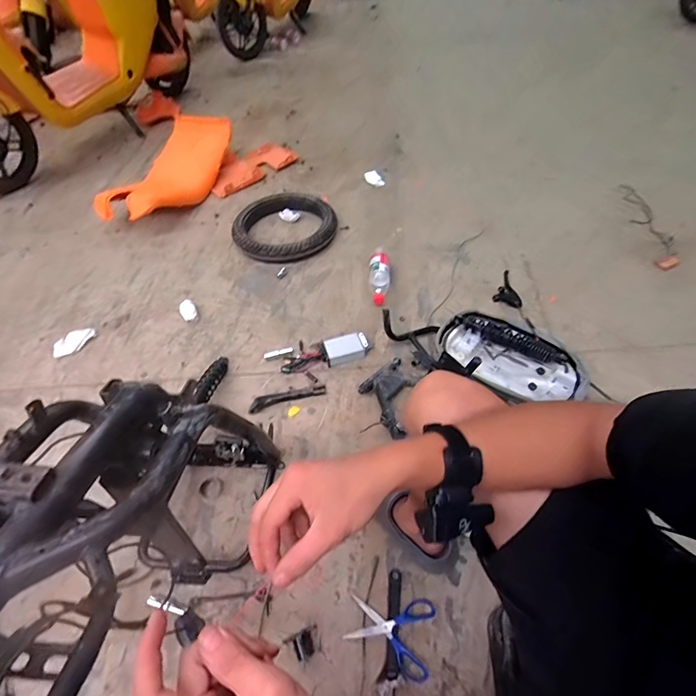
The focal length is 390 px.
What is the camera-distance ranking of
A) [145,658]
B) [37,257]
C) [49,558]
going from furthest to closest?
1. [37,257]
2. [49,558]
3. [145,658]

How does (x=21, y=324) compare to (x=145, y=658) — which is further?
(x=21, y=324)

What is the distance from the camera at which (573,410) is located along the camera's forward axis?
1.217ft

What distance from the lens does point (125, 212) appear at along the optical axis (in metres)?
1.37

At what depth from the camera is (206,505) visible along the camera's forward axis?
2.719 ft

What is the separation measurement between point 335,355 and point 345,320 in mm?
151

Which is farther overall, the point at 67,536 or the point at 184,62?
the point at 184,62

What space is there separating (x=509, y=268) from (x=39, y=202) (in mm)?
1803

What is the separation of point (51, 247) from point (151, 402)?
3.970 feet

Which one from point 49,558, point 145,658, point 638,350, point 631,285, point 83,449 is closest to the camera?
point 145,658

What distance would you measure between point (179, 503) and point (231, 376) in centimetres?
33.4

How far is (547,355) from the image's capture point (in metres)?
0.96

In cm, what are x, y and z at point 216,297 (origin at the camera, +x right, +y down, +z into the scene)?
(-41.3, -16.1, 122.3)

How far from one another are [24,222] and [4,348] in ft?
2.21

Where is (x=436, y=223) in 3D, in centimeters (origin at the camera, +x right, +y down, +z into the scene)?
(30.1, -42.2, 132.0)

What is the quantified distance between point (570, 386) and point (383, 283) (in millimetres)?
570

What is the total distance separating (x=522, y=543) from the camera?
43.9cm

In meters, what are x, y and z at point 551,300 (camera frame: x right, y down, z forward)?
(0.567, -0.133, 1.081)

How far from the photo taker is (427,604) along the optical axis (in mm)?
701

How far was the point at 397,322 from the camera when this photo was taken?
1119mm

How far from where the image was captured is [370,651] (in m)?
0.66

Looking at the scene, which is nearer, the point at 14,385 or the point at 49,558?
the point at 49,558

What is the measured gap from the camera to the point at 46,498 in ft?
1.21
